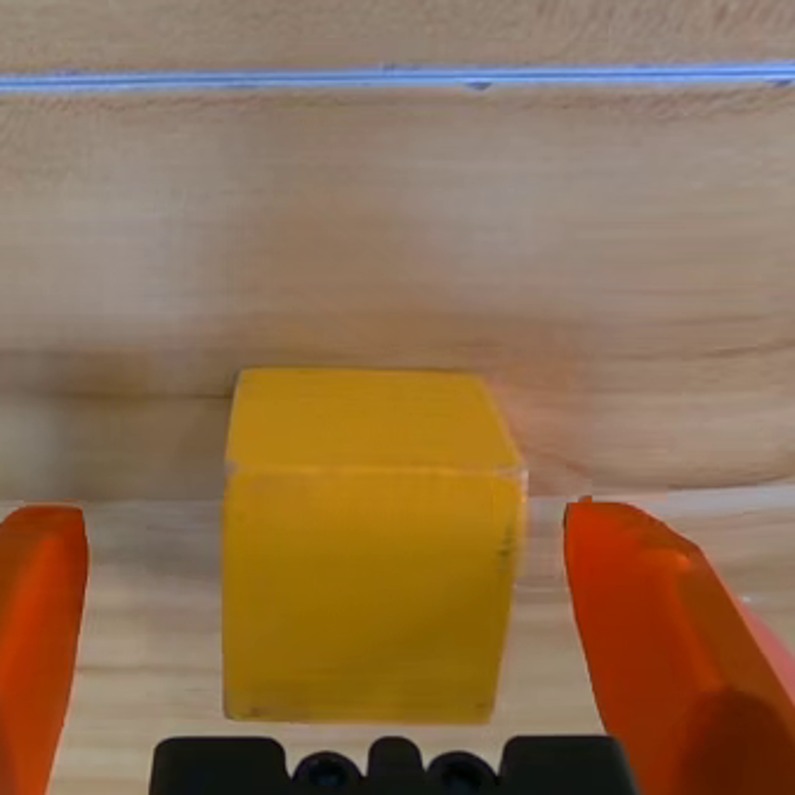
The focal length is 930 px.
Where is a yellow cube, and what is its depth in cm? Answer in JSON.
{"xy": [371, 541], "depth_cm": 11.6}
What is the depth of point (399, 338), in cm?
14.6
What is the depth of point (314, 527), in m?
0.116
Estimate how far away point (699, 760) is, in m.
0.109
